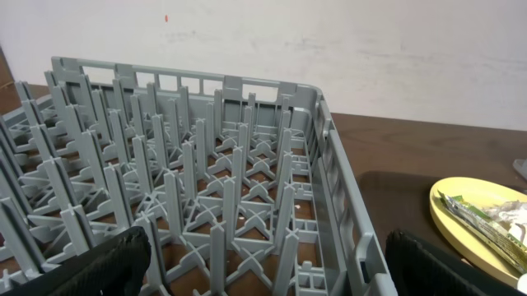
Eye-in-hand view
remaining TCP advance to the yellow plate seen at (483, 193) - 246 mm
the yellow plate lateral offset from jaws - right 317 mm
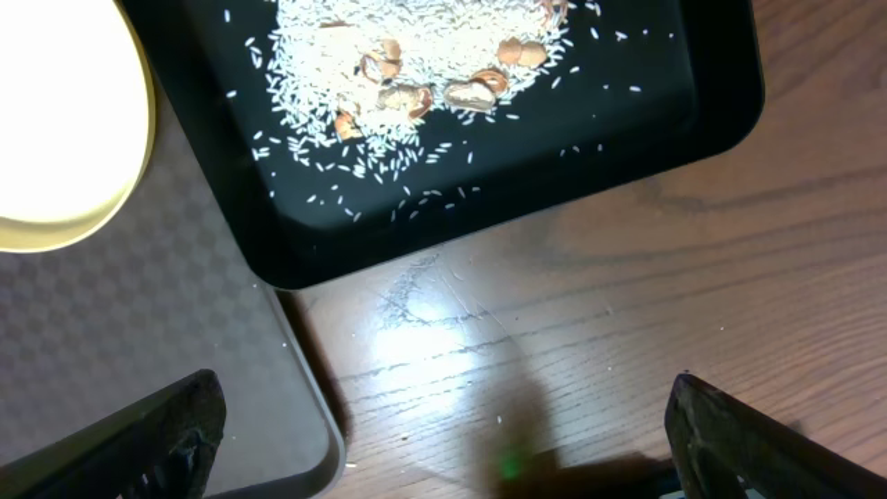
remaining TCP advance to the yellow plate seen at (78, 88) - 197 mm
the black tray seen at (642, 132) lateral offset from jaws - right 112 mm
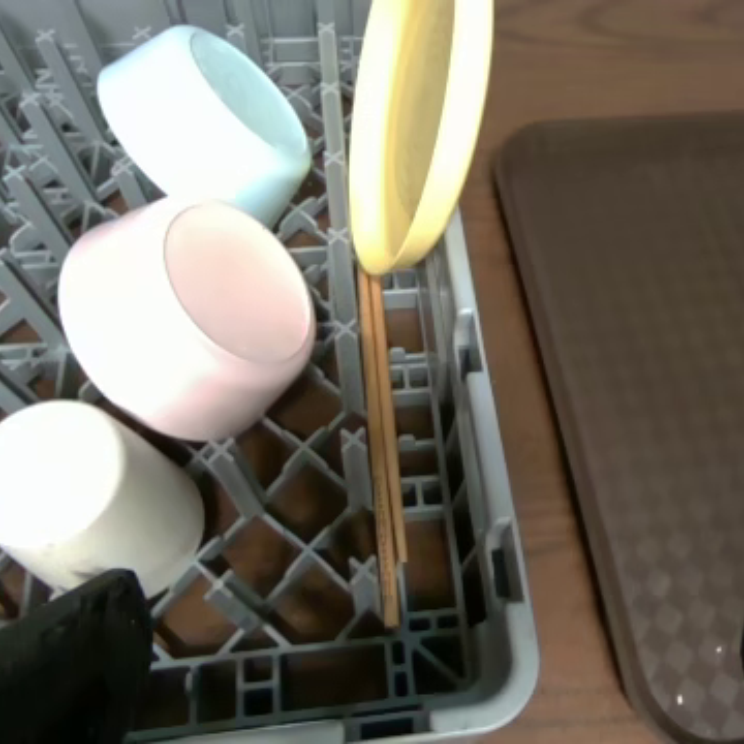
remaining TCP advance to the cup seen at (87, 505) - 125 mm
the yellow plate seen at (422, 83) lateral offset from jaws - left 10 mm
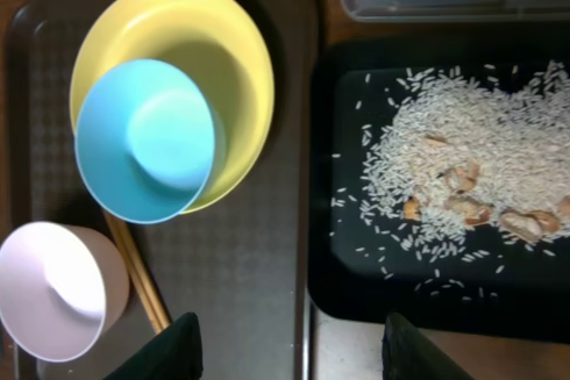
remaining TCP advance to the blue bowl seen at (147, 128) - 242 mm
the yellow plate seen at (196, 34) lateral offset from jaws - left 75 mm
